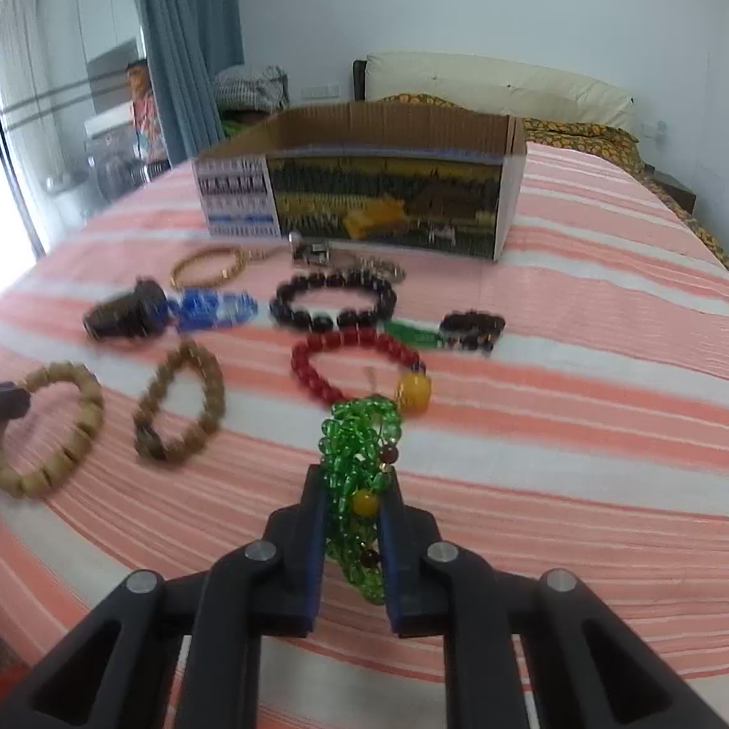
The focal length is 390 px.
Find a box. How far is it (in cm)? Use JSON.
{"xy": [421, 176], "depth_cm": 24.9}
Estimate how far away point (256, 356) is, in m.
0.219
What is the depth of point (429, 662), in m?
0.102
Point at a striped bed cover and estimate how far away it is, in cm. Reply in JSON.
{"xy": [636, 439], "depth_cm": 15.5}
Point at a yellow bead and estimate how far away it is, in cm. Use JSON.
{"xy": [414, 384], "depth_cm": 18.0}
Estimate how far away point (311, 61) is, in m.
1.942
